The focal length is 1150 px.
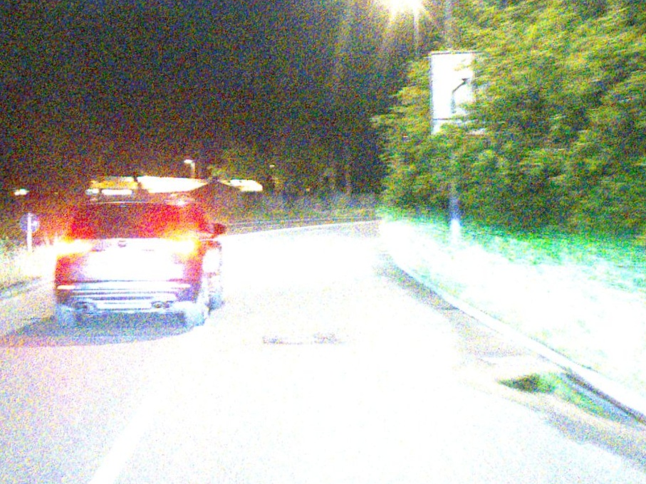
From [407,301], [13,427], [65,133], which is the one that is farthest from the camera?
[65,133]

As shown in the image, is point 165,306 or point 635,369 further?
point 165,306

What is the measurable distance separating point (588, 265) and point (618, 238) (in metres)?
1.37

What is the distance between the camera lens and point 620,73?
12630 millimetres

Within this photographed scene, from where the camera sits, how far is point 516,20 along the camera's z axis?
77.3 ft

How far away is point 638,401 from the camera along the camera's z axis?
831 centimetres

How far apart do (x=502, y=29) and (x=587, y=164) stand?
503 centimetres

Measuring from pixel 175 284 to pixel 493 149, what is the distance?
21.6 ft

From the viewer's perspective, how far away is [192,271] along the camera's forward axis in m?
13.2

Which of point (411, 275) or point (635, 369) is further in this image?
point (411, 275)

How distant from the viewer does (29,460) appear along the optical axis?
7060 millimetres

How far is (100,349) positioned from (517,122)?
829cm

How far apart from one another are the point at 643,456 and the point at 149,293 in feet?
23.6

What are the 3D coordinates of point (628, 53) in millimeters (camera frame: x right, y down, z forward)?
(3395, -2002, 12589)

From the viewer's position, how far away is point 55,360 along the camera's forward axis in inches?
450

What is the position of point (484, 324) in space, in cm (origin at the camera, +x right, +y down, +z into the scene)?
(195, 96, 1389)

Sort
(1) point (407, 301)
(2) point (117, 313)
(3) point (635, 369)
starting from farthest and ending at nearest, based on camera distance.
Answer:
(1) point (407, 301) → (2) point (117, 313) → (3) point (635, 369)

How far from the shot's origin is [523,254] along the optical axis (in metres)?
16.9

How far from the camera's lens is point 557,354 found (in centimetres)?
1074

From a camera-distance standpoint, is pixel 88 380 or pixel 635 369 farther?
pixel 88 380

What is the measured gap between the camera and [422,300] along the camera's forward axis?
17.5 meters

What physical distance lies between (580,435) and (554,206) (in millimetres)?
9587

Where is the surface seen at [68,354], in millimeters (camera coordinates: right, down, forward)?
(-2554, 1074, 11704)
